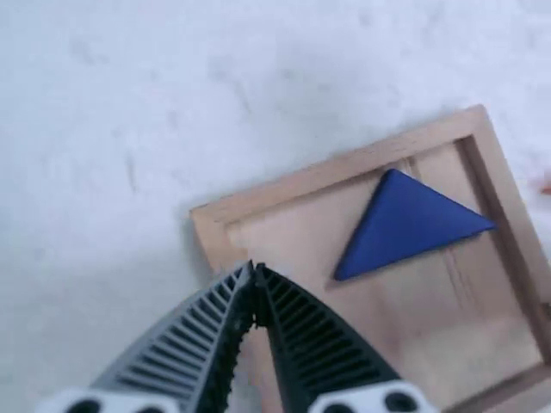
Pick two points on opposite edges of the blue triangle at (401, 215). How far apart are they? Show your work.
True size ≈ 3.4 cm
Edge pixels: (386, 171), (415, 255)
Size in the image = sqrt((415 - 386)^2 + (255 - 171)^2) = 89 px
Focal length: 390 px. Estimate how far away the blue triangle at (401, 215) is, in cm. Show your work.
Distance = focal length * true size / size in the image = 390 * 3.4 / 89 = 14.9 cm
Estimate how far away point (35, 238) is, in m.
0.14
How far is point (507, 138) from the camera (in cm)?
16.4
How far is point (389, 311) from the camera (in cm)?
15.0
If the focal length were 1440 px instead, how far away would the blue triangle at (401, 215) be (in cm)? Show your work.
Distance = focal length * true size / size in the image = 1440 * 3.4 / 89 = 55.0 cm
